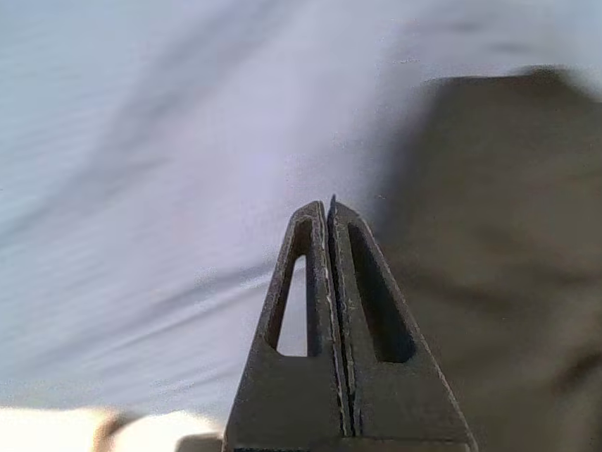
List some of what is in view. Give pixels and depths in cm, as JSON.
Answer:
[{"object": "hoodie", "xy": [538, 255], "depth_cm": 37.3}]

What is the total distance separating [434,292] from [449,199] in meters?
0.074

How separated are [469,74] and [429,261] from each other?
7.61 inches

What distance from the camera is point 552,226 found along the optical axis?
0.373 metres

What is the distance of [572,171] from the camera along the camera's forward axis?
375 mm

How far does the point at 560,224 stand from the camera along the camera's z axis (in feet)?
1.231

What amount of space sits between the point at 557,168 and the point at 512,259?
0.266 ft

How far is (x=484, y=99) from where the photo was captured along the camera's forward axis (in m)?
0.372

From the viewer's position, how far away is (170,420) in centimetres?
36.7

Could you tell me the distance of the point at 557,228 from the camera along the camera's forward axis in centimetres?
37.5

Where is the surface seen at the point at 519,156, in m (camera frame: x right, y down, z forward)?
(0.172, -0.055, 0.366)

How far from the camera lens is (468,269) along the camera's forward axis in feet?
1.189

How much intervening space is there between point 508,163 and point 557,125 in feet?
0.186

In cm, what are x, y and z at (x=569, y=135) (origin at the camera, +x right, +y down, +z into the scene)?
(21.7, -7.3, 37.6)

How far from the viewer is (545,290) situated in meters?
0.374
